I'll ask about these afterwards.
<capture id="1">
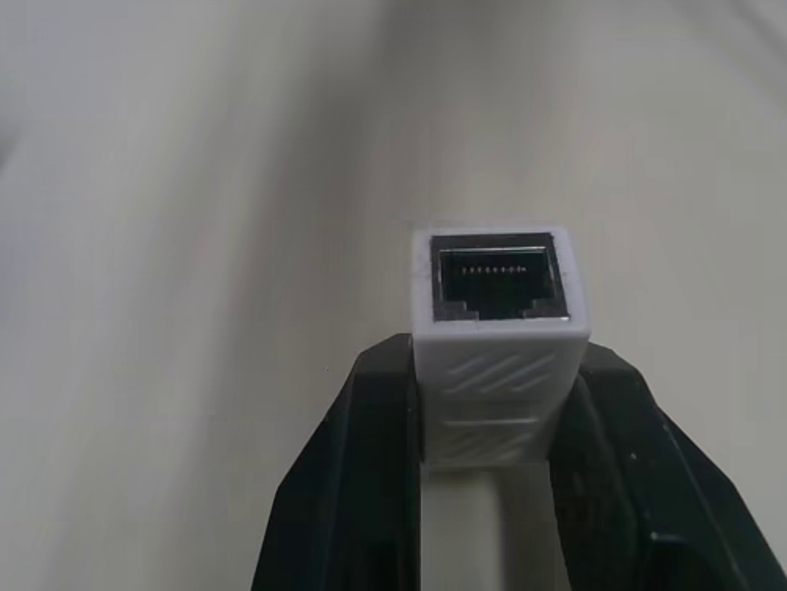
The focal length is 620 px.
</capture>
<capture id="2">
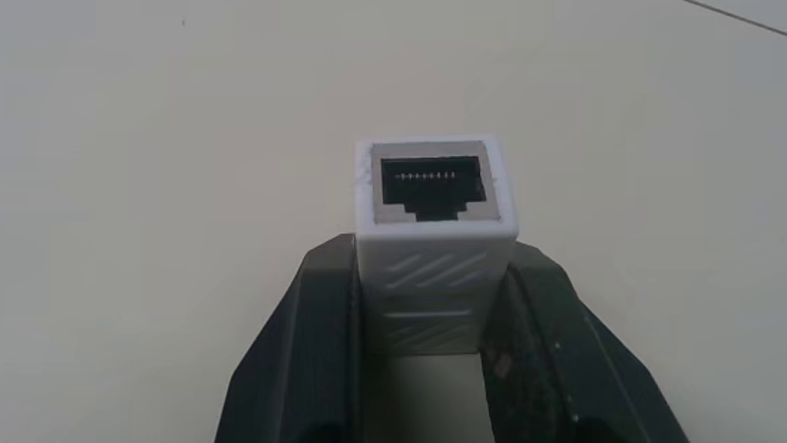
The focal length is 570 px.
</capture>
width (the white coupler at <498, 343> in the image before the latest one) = 2 cm
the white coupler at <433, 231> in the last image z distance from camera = 7 cm
